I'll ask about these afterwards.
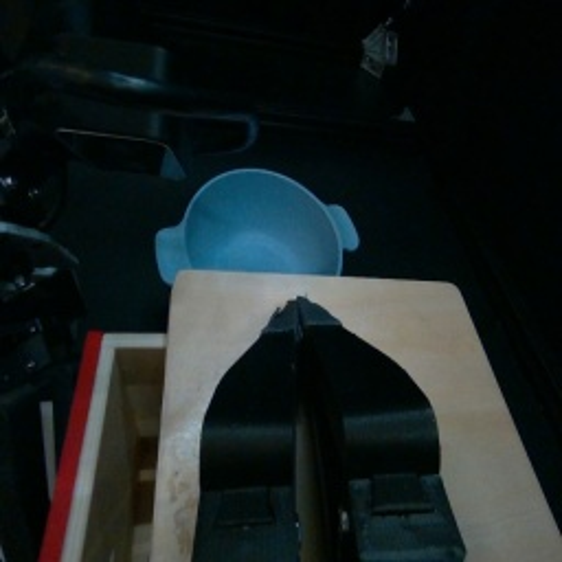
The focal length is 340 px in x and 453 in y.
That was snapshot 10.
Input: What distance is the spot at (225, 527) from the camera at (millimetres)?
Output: 68
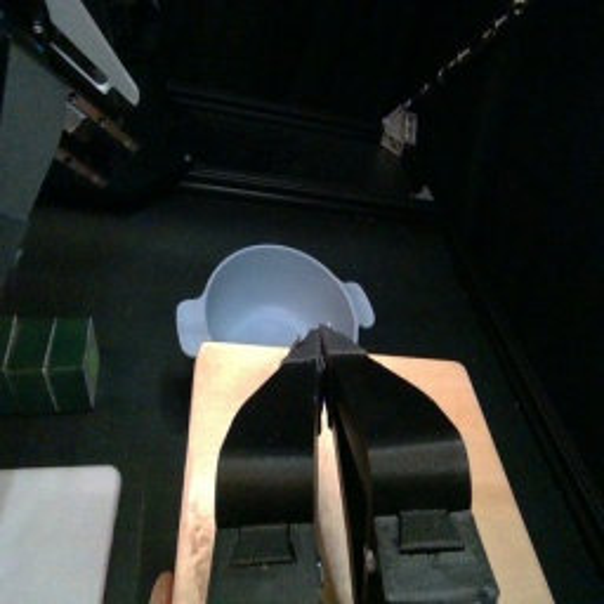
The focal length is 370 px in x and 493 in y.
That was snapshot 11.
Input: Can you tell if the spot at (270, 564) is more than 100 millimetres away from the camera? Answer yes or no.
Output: No.
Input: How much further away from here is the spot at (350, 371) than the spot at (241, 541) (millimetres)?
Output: 32
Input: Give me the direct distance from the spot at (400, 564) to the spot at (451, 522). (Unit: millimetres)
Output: 13
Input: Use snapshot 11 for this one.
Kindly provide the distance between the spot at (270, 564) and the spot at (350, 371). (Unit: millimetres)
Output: 46
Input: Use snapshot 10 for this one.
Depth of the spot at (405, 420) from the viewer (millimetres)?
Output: 73
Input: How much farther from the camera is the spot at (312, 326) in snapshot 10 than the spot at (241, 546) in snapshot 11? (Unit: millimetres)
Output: 45
